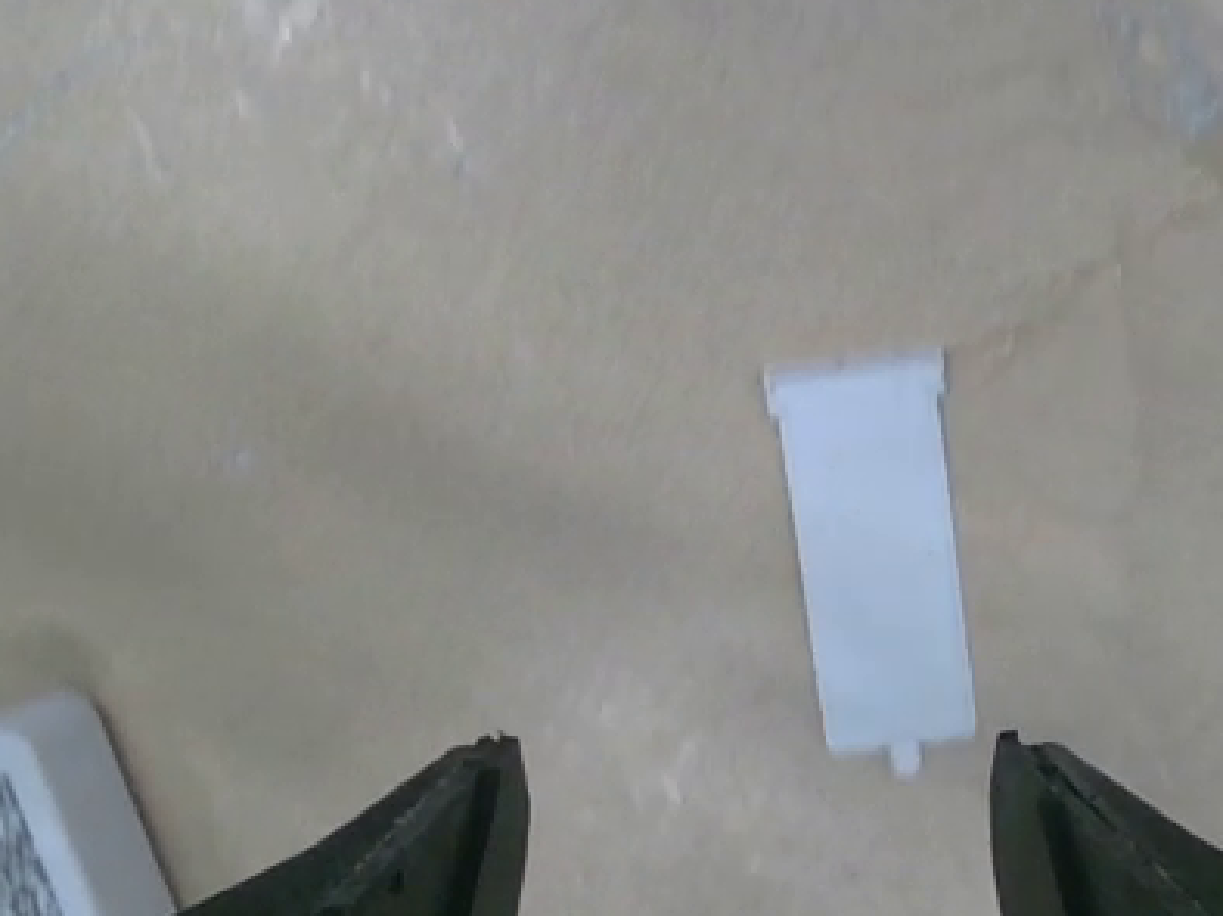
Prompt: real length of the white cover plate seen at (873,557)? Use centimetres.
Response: The longest visible dimension of the white cover plate seen at (873,557) is 6.5 cm.

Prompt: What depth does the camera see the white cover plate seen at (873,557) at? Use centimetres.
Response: The white cover plate seen at (873,557) lies at roughly 20.8 cm from the camera.

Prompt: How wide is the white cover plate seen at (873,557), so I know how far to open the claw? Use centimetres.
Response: The physical width of the white cover plate seen at (873,557) comes out to 2.4 cm.

